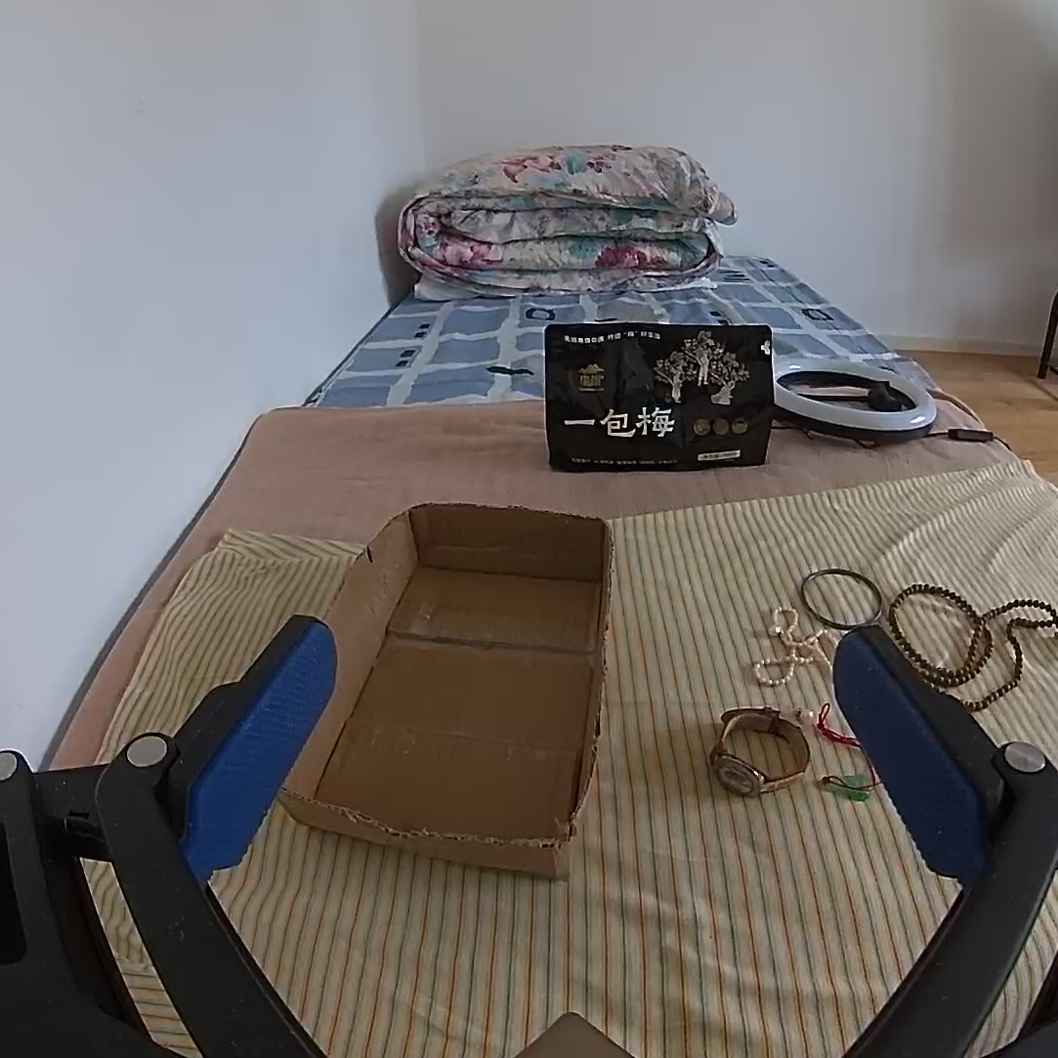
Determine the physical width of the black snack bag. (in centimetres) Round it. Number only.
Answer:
15
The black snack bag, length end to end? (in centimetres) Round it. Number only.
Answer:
23
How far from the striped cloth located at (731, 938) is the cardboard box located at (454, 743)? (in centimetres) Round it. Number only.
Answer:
20
